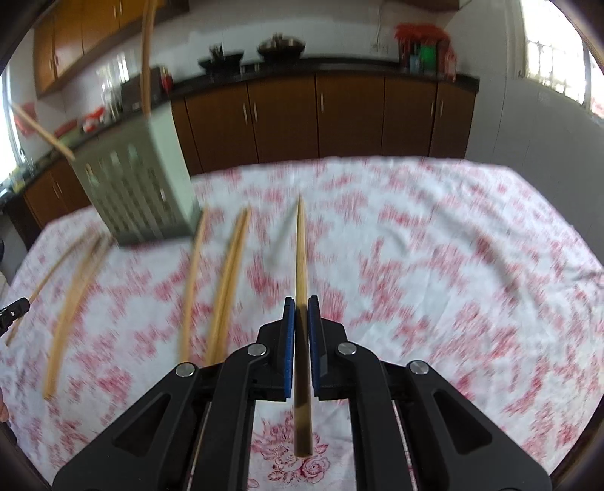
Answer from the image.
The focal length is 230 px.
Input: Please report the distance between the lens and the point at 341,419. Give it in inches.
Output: Roughly 4.3 in.
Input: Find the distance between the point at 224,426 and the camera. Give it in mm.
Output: Roughly 41 mm from the viewpoint.
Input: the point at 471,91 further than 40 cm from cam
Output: yes
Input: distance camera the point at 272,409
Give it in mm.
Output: About 117 mm from the camera.
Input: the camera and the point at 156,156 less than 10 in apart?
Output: yes
